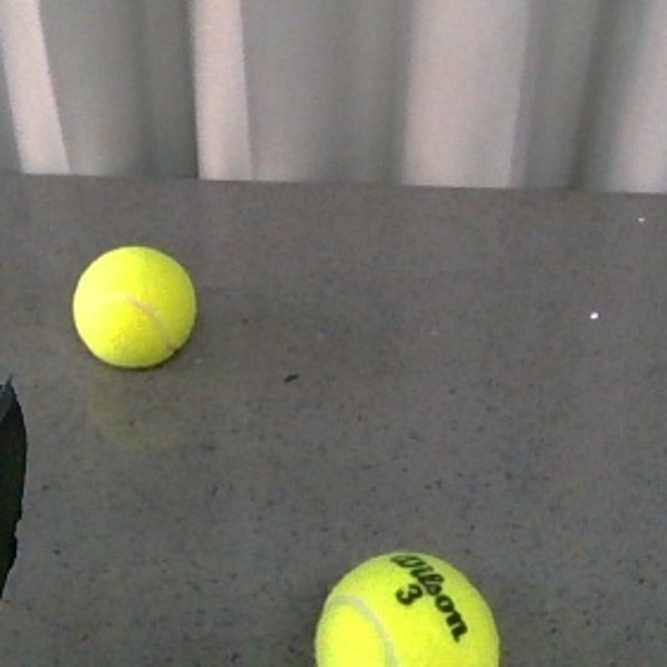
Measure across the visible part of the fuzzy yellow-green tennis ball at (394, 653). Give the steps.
Physical size ≈ 6.7 cm
Edge pixels: (314, 653), (499, 653)
Size in pixels = 499 − 314 = 185 px
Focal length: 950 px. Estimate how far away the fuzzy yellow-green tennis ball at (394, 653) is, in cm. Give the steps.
Depth = focal length × physical size ÷ size in pixels = 950 × 6.7 ÷ 185 = 34.4 cm
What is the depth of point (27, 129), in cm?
71.3
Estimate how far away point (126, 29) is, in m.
0.689
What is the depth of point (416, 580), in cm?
34.1
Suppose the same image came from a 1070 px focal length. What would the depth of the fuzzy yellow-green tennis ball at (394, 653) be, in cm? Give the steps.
Depth = focal length × physical size ÷ size in pixels = 1070 × 6.7 ÷ 185 = 38.8 cm
